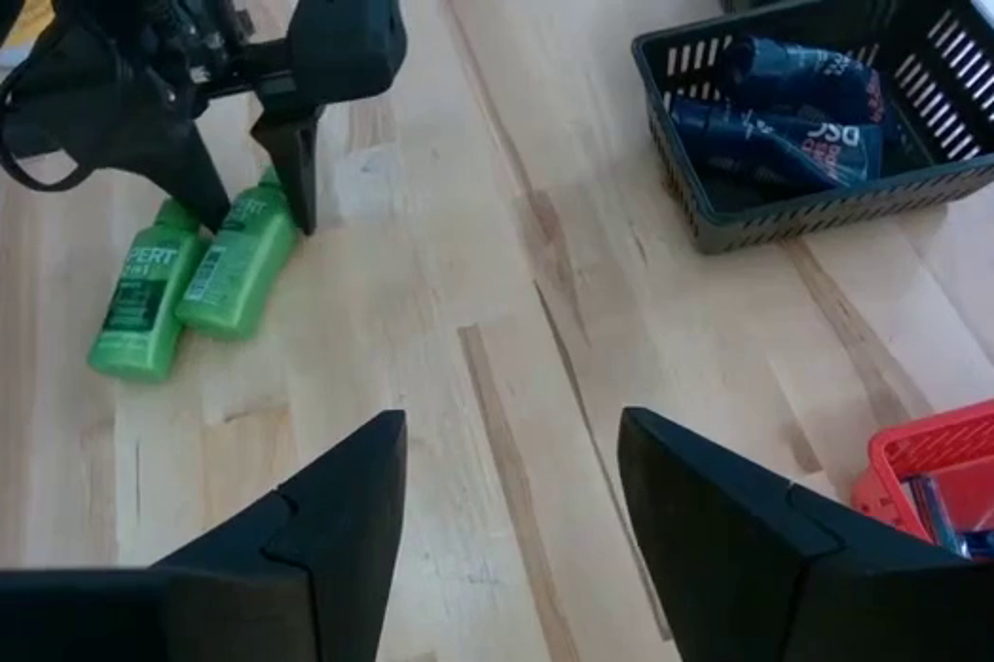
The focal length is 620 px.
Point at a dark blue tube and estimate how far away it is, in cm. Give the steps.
Pixel: (776, 150)
Opposite edges: (769, 182), (779, 117)
Apparent span = sqrt((779 - 769)^2 + (182 - 117)^2) = 66 px
Actual span ≈ 3.2 cm
Depth = focal length * actual span / apparent span = 620 * 3.2 / 66 = 30.1 cm
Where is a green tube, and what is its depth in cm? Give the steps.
Pixel: (131, 353)
Opposite edges: (123, 379), (187, 212)
Apparent span = sqrt((187 - 123)^2 + (379 - 212)^2) = 179 px
Actual span ≈ 9.2 cm
Depth = focal length * actual span / apparent span = 620 * 9.2 / 179 = 31.9 cm
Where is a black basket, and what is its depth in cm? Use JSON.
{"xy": [983, 114], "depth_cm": 27.9}
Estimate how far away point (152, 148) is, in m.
0.274
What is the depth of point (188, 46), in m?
0.250
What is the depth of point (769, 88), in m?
0.291
